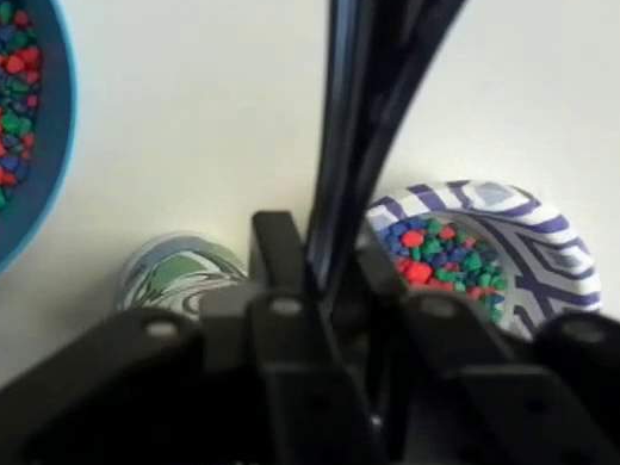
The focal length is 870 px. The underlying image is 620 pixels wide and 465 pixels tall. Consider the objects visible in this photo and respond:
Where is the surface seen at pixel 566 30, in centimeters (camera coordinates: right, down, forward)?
(10.8, -8.7, 39.8)

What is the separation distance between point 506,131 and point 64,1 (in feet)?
0.664

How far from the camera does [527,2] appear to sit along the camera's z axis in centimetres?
38.8

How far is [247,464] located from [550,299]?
32.1 cm

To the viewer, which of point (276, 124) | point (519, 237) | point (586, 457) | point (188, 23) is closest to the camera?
point (586, 457)

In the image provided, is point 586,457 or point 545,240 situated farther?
point 545,240

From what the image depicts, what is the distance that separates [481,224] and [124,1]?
187 millimetres

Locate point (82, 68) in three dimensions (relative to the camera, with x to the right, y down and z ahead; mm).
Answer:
(-92, -67, 345)

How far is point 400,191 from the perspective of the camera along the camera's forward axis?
0.408 metres

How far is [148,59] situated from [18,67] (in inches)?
2.64

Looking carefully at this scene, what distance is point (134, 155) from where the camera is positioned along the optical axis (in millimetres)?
366

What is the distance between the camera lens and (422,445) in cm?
12.1

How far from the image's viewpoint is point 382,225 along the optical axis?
37.4 centimetres

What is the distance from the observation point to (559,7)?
1.286 feet

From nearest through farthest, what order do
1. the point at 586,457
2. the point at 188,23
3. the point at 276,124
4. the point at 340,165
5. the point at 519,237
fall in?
the point at 586,457, the point at 340,165, the point at 188,23, the point at 276,124, the point at 519,237

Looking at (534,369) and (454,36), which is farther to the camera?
(454,36)

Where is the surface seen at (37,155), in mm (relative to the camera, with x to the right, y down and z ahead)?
(-98, -28, 306)

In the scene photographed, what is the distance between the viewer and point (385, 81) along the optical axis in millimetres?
129

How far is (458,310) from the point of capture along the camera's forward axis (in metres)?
0.135

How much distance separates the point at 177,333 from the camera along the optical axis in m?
0.119

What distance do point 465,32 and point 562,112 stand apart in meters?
0.061

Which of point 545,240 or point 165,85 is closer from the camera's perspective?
point 165,85
